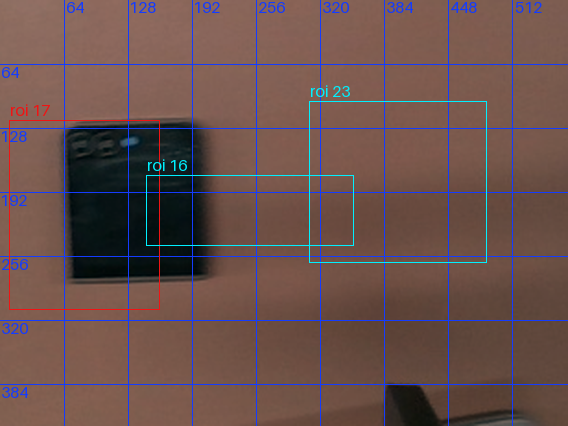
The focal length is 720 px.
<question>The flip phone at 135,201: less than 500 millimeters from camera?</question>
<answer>yep</answer>
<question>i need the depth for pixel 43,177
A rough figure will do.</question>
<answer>approximately 366 millimeters</answer>
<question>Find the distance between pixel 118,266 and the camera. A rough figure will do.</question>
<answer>approximately 372 millimeters</answer>
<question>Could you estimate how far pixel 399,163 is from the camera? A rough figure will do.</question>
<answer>approximately 375 millimeters</answer>
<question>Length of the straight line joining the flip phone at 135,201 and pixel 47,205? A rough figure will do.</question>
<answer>approximately 49 millimeters</answer>
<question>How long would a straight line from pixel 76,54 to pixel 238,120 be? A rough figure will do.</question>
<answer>approximately 91 millimeters</answer>
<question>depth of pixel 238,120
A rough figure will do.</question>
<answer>approximately 366 millimeters</answer>
